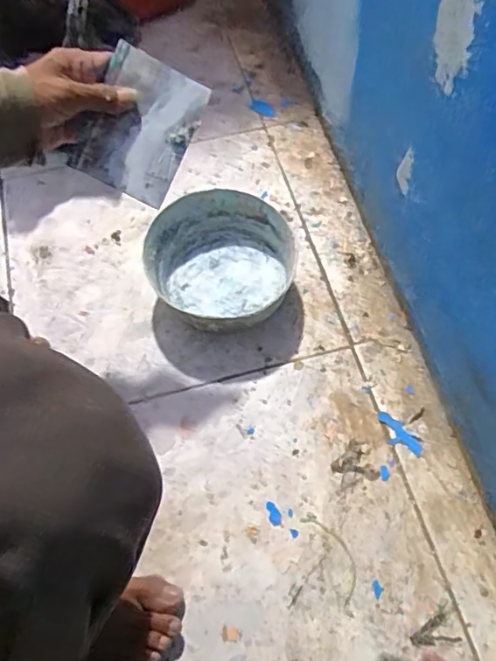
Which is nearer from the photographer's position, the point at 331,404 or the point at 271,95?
the point at 331,404

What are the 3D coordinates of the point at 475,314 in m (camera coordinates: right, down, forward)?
(0.219, -0.015, 0.505)

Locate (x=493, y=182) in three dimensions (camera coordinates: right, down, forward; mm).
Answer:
(200, -120, 430)

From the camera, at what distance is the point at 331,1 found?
822 millimetres

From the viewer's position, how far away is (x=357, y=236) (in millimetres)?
755

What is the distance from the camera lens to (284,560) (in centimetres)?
54.6

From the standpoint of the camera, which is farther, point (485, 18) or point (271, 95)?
point (271, 95)

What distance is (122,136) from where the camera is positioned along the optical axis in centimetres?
51.5

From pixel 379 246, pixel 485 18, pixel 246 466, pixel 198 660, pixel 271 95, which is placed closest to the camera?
pixel 485 18

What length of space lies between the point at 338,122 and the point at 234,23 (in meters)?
0.37

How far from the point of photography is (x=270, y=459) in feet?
1.97

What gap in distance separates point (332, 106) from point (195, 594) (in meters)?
0.70

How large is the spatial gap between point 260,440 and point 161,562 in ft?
0.54

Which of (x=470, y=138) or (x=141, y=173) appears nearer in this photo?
(x=470, y=138)

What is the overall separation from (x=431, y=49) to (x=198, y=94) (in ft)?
0.71

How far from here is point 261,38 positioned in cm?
98.9

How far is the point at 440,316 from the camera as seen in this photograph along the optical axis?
590 mm

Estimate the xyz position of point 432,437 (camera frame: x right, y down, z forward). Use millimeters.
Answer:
(213, 124, 600)

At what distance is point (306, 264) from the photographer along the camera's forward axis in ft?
2.40

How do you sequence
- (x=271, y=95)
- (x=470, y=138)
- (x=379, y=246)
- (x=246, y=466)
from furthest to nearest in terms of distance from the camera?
(x=271, y=95) → (x=379, y=246) → (x=246, y=466) → (x=470, y=138)

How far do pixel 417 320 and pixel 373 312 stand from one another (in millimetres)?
59

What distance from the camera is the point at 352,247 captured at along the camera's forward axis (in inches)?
29.36

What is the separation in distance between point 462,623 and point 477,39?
528 millimetres
